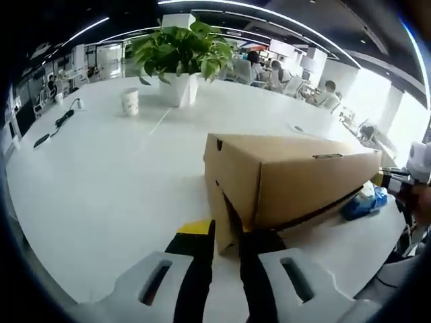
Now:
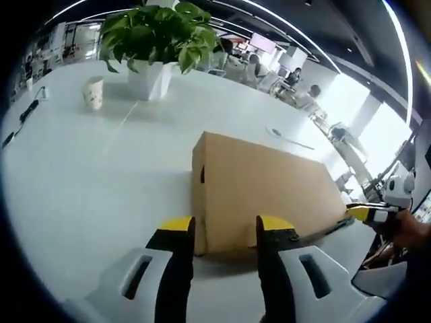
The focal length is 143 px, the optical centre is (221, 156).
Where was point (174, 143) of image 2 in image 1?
[204, 138]
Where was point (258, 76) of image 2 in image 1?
[283, 81]
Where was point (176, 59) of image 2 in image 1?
[200, 70]
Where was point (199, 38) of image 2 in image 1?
[216, 51]
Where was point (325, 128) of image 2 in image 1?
[354, 128]
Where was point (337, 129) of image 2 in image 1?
[365, 127]
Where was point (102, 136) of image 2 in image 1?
[140, 134]
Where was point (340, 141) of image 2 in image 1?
[370, 140]
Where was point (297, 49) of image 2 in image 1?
[316, 50]
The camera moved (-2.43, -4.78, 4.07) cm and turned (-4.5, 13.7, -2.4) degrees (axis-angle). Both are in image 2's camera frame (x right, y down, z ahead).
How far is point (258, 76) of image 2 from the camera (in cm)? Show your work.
In image 1: (283, 81)
Lens distortion: too large to triangulate
Depth ≈ 233.9 cm
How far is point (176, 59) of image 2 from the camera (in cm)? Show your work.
In image 1: (200, 70)
Lens distortion: too large to triangulate
Depth ≈ 30.1 cm
